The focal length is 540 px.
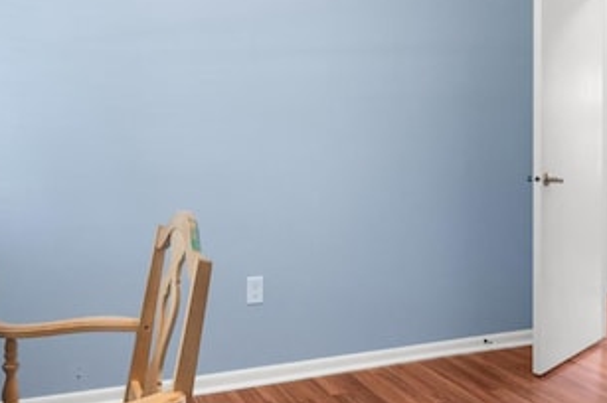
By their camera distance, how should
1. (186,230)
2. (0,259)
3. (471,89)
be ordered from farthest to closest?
(471,89)
(0,259)
(186,230)

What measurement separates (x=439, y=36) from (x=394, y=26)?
0.29 metres

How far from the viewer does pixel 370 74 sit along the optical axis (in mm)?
2840

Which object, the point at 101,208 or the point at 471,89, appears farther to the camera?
the point at 471,89

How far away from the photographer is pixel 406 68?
293cm

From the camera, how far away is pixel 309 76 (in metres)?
2.69

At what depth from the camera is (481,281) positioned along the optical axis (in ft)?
10.7

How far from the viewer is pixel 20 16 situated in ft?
6.83

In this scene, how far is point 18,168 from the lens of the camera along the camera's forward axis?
7.09 ft

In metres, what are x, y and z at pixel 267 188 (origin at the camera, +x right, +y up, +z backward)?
(-0.19, 0.07, -2.66)

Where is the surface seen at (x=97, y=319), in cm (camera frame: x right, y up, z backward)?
(-57, -31, -147)

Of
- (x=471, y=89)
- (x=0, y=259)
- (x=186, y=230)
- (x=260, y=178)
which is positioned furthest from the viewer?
(x=471, y=89)

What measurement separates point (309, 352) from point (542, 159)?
4.83ft

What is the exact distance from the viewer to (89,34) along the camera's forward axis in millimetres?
2211

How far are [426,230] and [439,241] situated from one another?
0.11m

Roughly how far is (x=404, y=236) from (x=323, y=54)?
106 centimetres

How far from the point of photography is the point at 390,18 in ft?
9.38

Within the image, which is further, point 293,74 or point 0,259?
point 293,74

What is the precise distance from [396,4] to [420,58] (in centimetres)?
31

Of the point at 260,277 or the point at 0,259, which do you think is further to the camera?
the point at 260,277

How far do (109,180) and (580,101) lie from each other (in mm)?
2469

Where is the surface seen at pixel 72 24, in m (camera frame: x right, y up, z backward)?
(-1.00, 0.77, -2.17)

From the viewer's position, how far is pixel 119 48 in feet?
7.45
